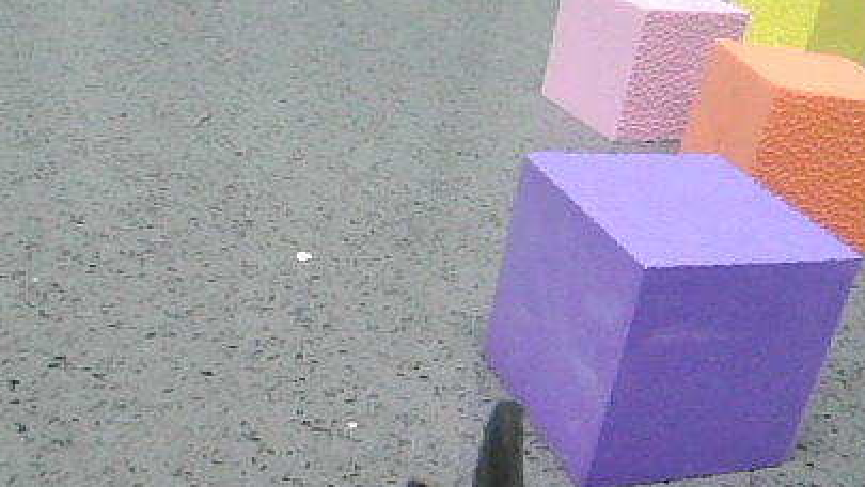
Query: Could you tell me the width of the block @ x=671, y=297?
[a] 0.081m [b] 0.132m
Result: a
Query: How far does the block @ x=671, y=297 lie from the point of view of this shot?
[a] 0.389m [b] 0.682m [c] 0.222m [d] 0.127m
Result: c
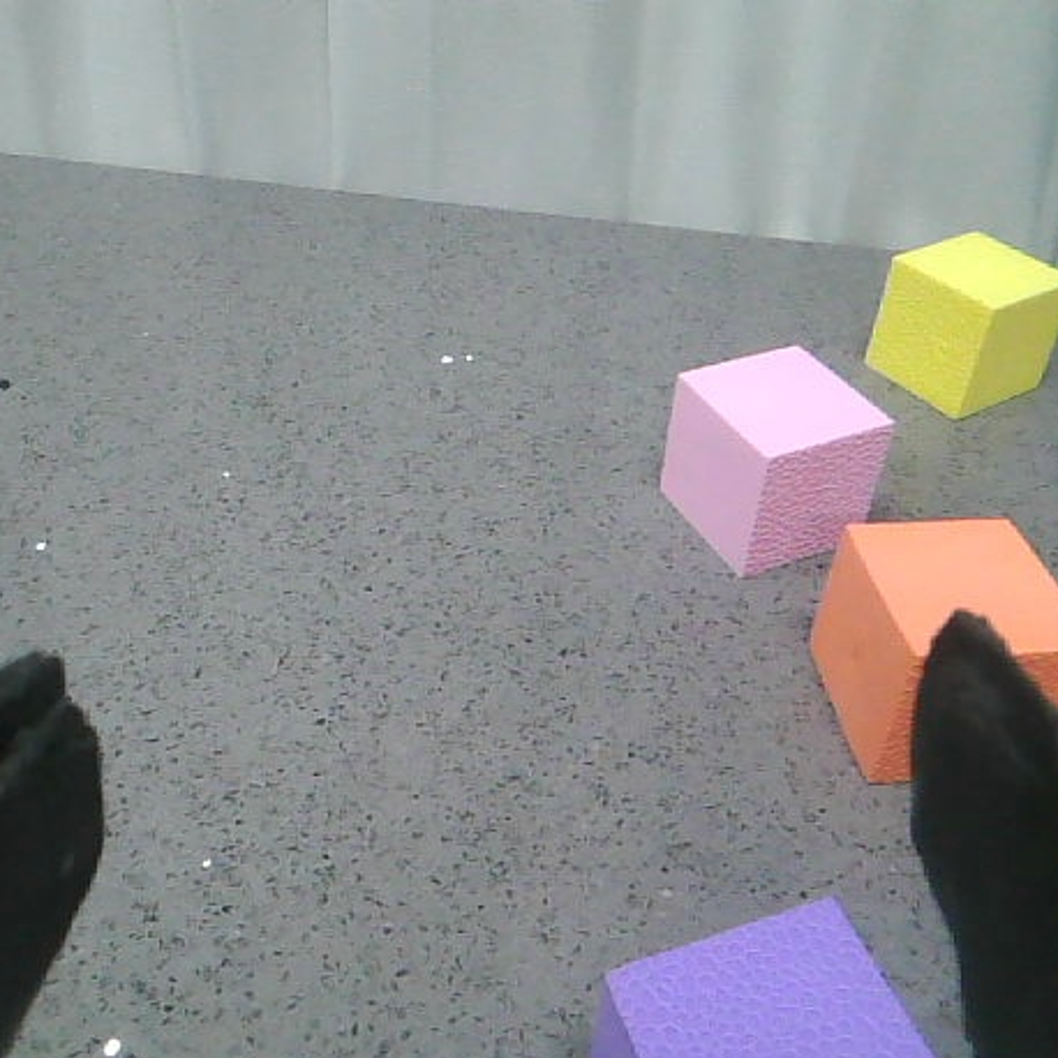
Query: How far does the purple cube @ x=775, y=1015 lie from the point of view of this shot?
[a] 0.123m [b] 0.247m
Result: b
